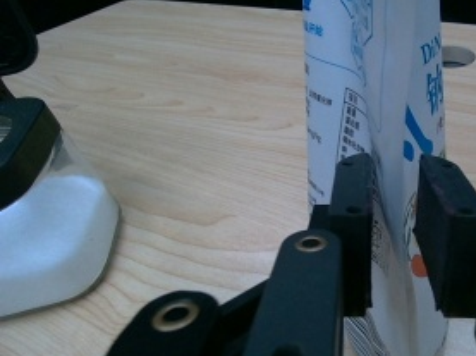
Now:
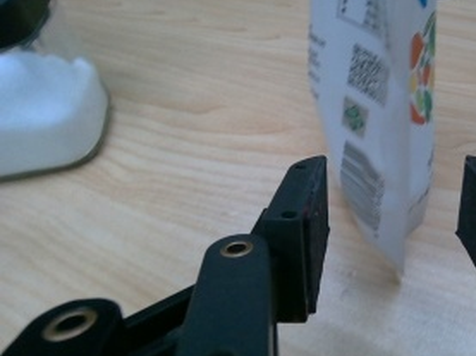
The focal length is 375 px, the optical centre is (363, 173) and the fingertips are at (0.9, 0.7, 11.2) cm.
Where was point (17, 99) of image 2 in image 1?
[22, 242]
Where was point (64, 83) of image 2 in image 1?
[69, 215]
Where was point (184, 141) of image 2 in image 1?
[189, 262]
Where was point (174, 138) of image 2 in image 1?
[179, 258]
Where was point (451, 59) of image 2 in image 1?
[469, 143]
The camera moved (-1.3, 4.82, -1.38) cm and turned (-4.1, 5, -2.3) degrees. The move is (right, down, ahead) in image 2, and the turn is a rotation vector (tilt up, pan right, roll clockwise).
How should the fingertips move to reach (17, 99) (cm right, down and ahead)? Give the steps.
Same point in image 1: (22, 242)
Lens distortion: small
Corrected for the turn = (22, 242) rotated by (4.1, -5, 2.3) degrees = (-41, 204)
Shift in y = 204 - 99 = 105 px
Pixels from centre = 204 - 173 = 31 px
Depth = (focal length · move down - pixels from centre · move ahead) / shift = (375 · 4.82 - 31 · (-1.38)) / 105 = (1807.5 - (-42.78)) / 105 = 1850.28 / 105 = 17.6 cm
Right of the camera ≈ -16.4 cm
Down from the camera ≈ -3.5 cm
From the fingertips = (right, down, depth) - fingertips = (-16.4, -3.5, 17.6) - (0.9, 0.7, 11.2) = (-17.3, -4.2, 6.4) cm
Would the fingertips close on that exact spot? no
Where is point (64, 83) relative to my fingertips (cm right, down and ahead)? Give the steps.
Same point in image 1: (69, 215)
Lens distortion: small
Corrected for the turn = (69, 215) rotated by (4.1, -5, 2.3) degrees = (13, 177)
Shift in y = 177 - 83 = 94 px
Pixels from centre = 177 - 173 = 4 px
Depth = (focal length · move down - pixels from centre · move ahead) / shift = (375 · 4.82 - 4 · (-1.38)) / 94 = (1807.5 - (-5.52)) / 94 = 1813.02 / 94 = 19.3 cm
Right of the camera ≈ -15.6 cm
Down from the camera ≈ -4.7 cm
From the fingertips = (right, down, depth) - fingertips = (-15.6, -4.7, 19.3) - (0.9, 0.7, 11.2) = (-16.5, -5.4, 8.1) cm
Would the fingertips close on that exact spot? no
